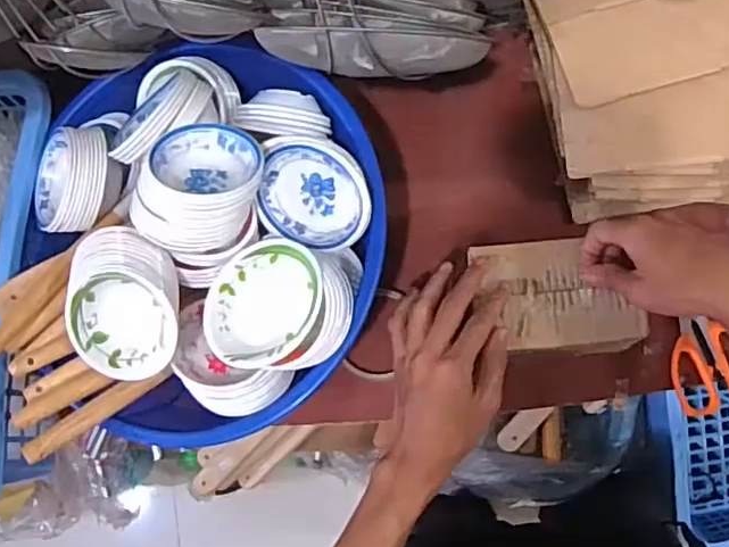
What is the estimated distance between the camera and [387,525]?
1.587ft

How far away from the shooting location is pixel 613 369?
603mm

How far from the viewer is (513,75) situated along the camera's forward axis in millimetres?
680

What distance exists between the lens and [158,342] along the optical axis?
51.8 centimetres

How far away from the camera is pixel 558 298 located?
20.49 inches

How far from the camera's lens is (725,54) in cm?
46.6

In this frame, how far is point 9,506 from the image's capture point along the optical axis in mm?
1024

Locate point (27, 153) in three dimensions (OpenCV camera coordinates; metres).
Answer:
(-0.312, -0.096, 0.580)

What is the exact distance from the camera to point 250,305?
508mm

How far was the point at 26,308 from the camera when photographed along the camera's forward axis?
1.760 ft
